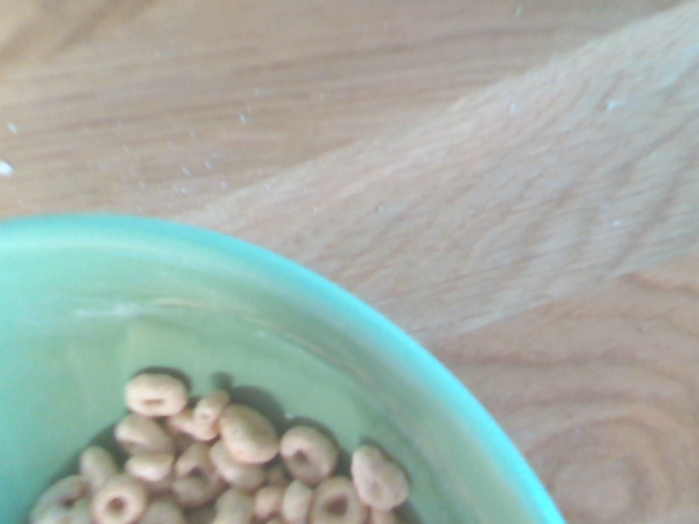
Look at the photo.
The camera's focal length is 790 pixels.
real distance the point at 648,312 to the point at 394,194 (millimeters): 61
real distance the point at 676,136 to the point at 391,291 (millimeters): 70
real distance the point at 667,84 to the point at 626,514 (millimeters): 93
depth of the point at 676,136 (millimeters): 170
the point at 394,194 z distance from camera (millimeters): 181
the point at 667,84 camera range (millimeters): 170
